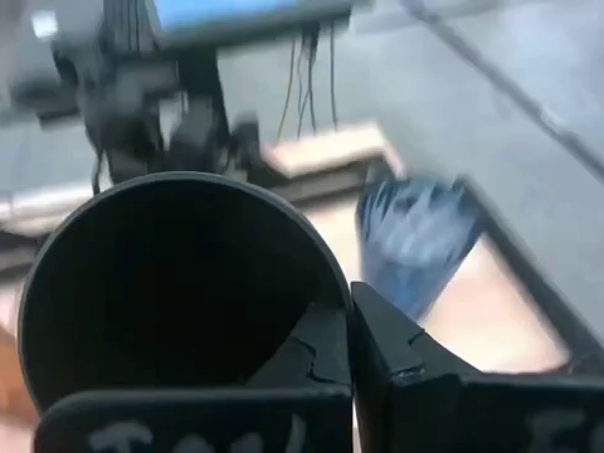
* **excess range of the spot at 576,95 relative to the spot at 516,321:** 2.0 m
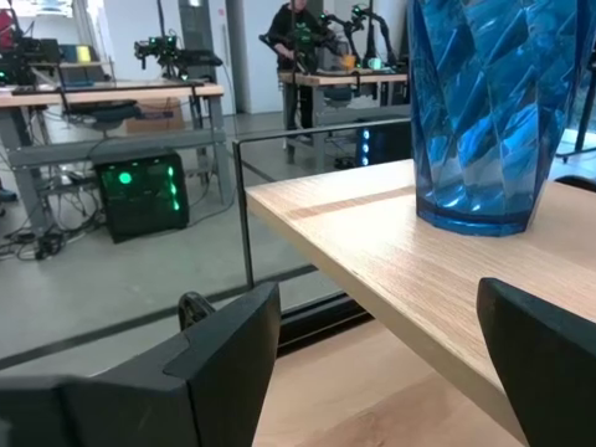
* **excess range of the spot at 366,22 relative to the spot at 57,128:** 0.7 m
